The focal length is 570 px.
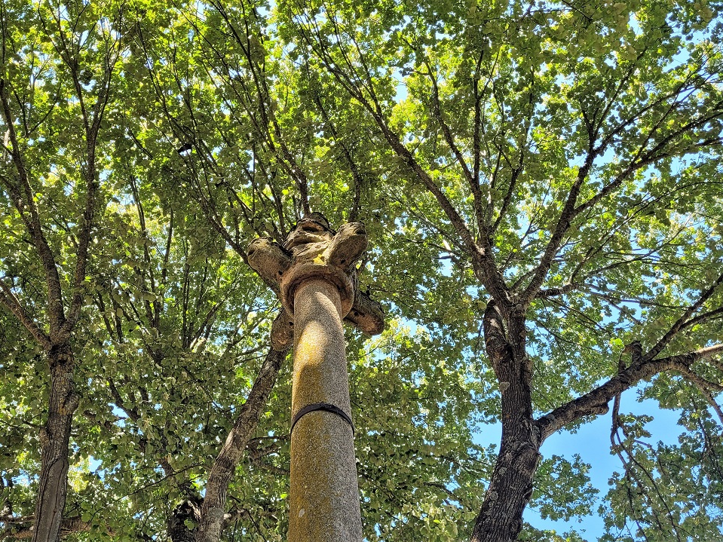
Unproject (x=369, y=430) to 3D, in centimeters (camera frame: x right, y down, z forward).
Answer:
(11, 221, 796)

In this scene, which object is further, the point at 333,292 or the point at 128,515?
the point at 128,515

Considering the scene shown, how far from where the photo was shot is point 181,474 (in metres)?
7.15

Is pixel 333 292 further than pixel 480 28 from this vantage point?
No

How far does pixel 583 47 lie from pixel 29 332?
25.0ft

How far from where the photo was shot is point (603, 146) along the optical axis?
25.6 feet

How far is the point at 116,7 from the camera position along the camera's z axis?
7.37 metres

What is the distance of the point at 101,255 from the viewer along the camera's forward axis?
653 centimetres

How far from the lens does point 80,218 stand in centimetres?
729

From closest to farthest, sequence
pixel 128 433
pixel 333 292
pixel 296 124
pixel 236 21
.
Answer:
pixel 333 292
pixel 128 433
pixel 236 21
pixel 296 124

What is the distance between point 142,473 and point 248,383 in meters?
3.56

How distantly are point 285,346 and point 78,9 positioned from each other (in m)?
4.98

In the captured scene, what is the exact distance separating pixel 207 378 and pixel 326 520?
460cm

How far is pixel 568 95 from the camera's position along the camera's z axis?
8.16 meters

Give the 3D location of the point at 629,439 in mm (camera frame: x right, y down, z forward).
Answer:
(3422, 2154, 7581)

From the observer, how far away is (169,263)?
1108 centimetres

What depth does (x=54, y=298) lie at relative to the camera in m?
6.23

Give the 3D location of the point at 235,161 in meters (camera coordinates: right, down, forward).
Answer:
(-1.76, -1.52, 7.87)

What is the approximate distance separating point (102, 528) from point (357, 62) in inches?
325

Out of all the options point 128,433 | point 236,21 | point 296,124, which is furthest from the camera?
point 296,124

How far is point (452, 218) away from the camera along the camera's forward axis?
25.3 feet

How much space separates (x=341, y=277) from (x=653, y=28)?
5.20m

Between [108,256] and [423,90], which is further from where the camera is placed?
[423,90]
